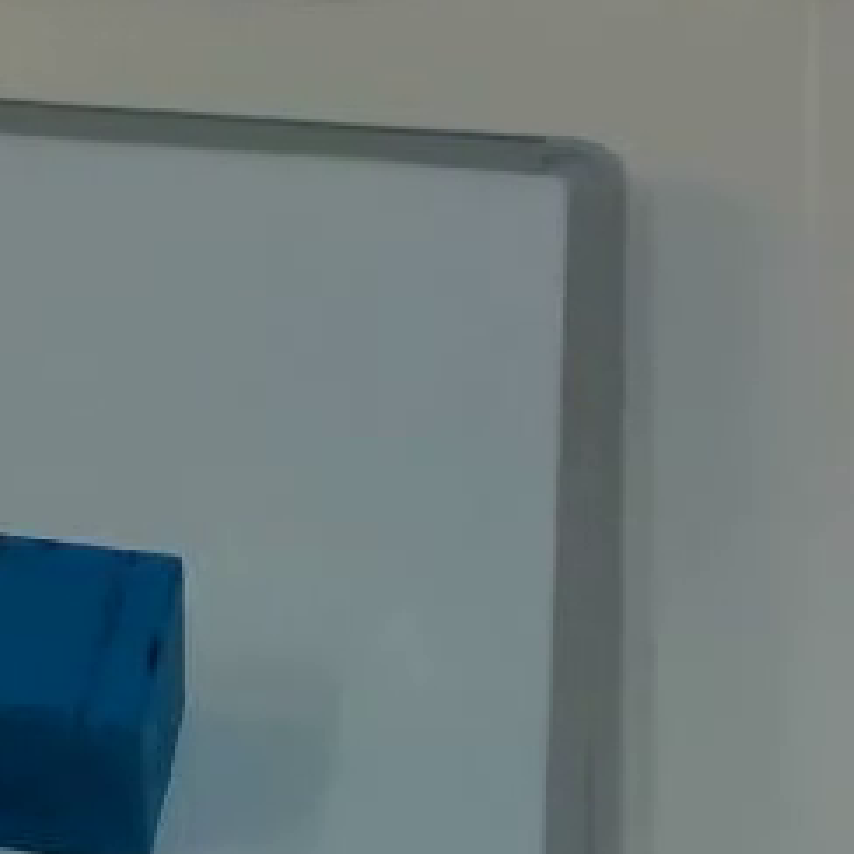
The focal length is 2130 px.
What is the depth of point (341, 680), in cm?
50.1
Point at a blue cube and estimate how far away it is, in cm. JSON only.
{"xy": [50, 687], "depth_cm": 43.2}
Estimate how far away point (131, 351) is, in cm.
57.8
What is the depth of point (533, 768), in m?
0.484
